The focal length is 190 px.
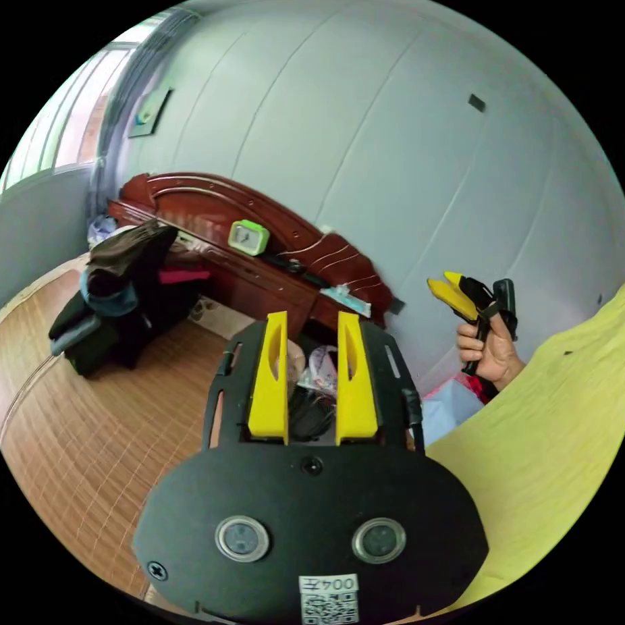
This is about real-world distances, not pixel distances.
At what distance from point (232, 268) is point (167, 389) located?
1.991 feet

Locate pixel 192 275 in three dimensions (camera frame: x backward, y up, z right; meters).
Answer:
(-0.752, 0.173, -0.542)

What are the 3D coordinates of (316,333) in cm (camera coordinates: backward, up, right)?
(-98.4, -11.0, 2.3)

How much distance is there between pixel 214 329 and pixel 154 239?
0.47m

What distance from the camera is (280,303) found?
2.957 feet

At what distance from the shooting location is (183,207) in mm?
814

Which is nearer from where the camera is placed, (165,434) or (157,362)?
(165,434)

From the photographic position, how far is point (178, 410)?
1.732ft

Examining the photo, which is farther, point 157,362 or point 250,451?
point 157,362

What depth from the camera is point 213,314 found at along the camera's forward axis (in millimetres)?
821

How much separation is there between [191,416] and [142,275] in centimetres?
53.8

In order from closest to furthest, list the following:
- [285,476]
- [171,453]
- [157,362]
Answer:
[285,476]
[171,453]
[157,362]

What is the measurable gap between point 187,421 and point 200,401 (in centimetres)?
9.3

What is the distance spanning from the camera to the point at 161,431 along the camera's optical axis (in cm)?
44.3

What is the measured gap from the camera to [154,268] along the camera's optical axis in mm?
558

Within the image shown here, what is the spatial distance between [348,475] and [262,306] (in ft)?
3.00

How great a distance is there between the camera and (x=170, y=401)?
534 millimetres

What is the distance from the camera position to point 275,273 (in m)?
0.85

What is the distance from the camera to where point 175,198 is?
0.80m

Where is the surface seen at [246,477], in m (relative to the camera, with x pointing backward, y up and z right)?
(-0.040, -0.048, -0.019)

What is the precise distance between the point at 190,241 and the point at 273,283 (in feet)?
1.68

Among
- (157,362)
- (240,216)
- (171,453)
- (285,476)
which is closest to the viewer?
(285,476)
